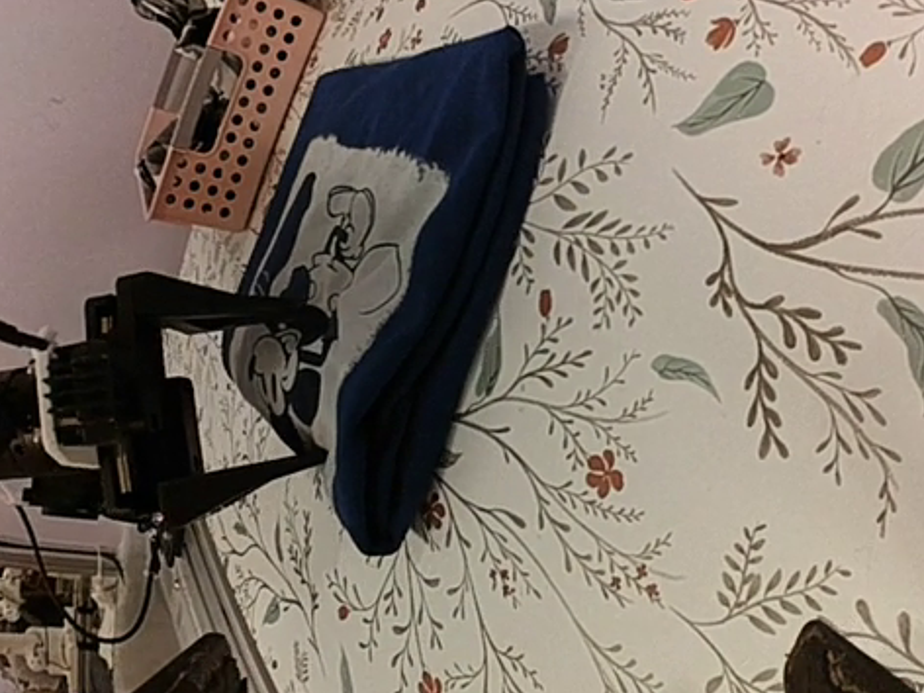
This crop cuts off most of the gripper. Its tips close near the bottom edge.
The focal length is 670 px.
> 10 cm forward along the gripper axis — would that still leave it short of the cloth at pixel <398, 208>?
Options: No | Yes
Yes
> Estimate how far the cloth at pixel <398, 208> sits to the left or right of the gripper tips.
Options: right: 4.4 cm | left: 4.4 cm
left: 4.4 cm
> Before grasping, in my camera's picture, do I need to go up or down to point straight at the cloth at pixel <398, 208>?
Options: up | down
up
